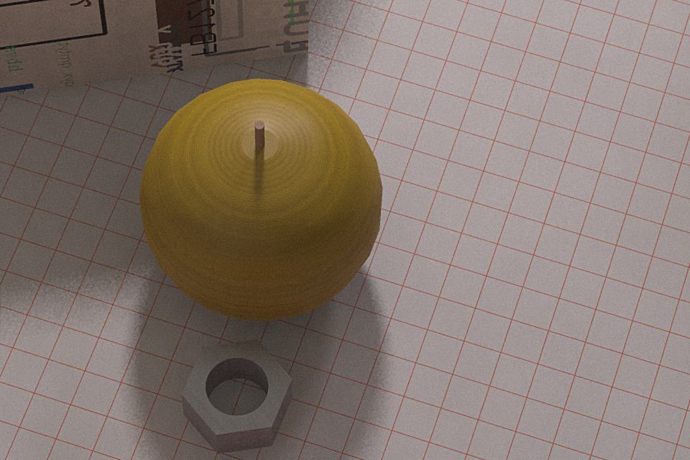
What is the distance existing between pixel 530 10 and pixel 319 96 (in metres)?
0.099

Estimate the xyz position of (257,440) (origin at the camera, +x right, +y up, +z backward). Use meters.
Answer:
(-0.023, -0.056, -0.632)

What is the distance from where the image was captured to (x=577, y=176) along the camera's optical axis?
677 mm

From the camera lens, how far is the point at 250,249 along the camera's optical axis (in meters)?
0.608

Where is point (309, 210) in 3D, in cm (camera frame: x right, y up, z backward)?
(-0.9, 0.5, -60.9)

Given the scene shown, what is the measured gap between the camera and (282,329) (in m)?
0.653

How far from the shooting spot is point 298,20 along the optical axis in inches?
26.65

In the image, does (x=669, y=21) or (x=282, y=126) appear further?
(x=669, y=21)

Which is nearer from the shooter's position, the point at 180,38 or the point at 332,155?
the point at 332,155

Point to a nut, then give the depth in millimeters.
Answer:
(231, 367), 639 millimeters

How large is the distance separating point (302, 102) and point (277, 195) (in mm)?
30

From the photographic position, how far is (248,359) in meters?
0.634

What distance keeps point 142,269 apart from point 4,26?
0.252ft

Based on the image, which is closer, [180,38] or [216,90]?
[216,90]

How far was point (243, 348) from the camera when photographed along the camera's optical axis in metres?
0.635

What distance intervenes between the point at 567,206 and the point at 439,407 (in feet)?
0.238

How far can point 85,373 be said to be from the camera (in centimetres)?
64.6

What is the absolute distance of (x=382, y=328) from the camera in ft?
2.145
